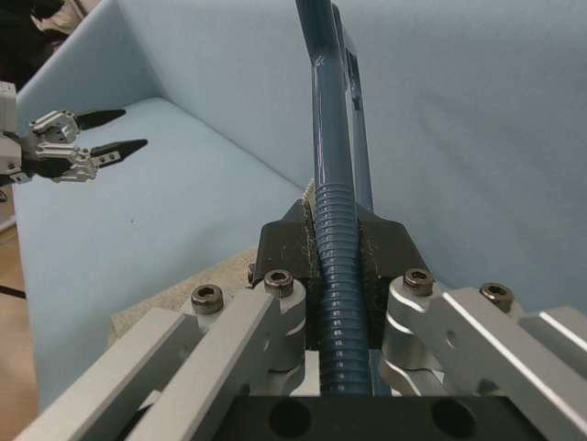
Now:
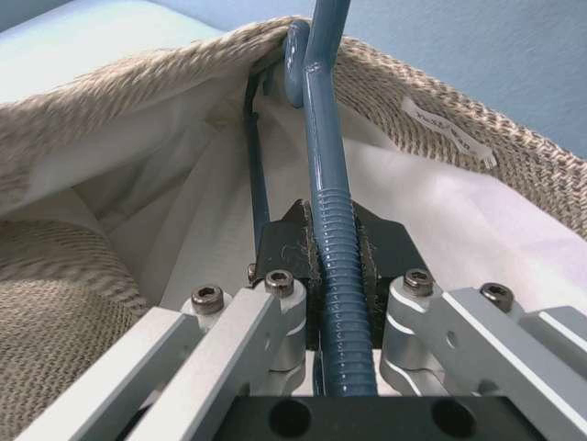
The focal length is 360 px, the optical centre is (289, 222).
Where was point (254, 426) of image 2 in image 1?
on the gripper
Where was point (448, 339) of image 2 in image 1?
on the gripper
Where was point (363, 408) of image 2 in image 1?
on the gripper
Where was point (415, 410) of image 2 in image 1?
on the gripper
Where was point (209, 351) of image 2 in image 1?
on the gripper
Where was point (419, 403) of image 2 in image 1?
on the gripper
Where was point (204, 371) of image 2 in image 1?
on the gripper
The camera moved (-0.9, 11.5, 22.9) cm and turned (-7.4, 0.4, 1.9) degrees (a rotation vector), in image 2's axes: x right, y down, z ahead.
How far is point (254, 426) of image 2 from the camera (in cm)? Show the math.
Match in image 1: it moves with the camera, so can't triangulate
Depth ≈ 7.4 cm
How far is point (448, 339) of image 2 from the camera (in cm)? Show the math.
Match in image 1: it moves with the camera, so can't triangulate
Depth ≈ 10.1 cm
